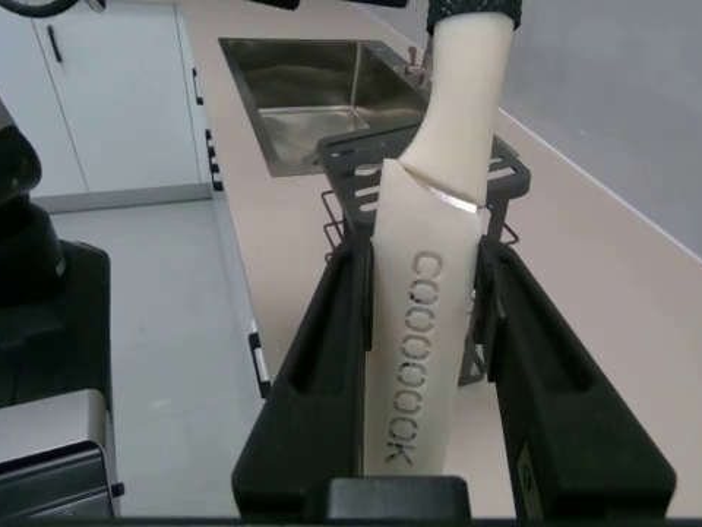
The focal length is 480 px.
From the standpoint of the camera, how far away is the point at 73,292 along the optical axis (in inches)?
18.72

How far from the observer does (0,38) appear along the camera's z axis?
4.466 ft

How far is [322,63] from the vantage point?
111.4 centimetres

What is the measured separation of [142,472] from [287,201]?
0.81 m

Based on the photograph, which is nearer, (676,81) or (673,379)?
(673,379)

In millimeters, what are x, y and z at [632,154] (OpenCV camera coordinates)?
(447, -173, 722)

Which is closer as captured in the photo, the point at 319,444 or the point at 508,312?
the point at 319,444

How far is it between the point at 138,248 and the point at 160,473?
2.723 ft

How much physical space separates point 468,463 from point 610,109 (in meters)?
0.66

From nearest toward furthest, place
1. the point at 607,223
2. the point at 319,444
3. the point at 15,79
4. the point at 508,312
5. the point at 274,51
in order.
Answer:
the point at 319,444, the point at 508,312, the point at 607,223, the point at 274,51, the point at 15,79

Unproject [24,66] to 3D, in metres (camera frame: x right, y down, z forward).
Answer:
(-0.911, -0.552, 1.411)

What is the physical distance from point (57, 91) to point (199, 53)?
666 mm

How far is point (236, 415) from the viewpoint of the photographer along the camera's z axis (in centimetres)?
122.5

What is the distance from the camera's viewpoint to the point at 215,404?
123.8cm

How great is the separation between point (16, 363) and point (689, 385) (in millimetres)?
590

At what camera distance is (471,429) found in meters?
0.40

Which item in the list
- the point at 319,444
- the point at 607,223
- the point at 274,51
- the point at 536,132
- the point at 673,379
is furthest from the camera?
the point at 274,51

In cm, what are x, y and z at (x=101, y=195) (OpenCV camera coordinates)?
(-84.3, -23.1, 169.5)

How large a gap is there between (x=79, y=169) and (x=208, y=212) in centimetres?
42.3

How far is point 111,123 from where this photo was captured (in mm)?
1569

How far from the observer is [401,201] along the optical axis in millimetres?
116

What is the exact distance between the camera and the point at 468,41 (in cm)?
10.8

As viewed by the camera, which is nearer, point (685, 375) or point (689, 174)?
point (685, 375)
